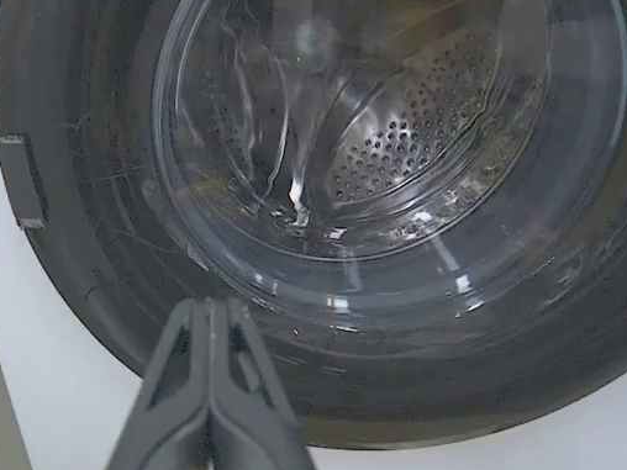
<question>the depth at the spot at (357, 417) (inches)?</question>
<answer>18 inches</answer>
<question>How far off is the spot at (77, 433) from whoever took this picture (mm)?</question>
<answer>503 millimeters</answer>
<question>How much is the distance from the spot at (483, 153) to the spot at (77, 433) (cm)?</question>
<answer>41 centimeters</answer>
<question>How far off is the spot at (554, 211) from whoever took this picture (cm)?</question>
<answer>47 centimeters</answer>
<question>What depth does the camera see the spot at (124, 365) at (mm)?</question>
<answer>476 millimeters</answer>
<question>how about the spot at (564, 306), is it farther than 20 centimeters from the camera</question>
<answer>yes</answer>
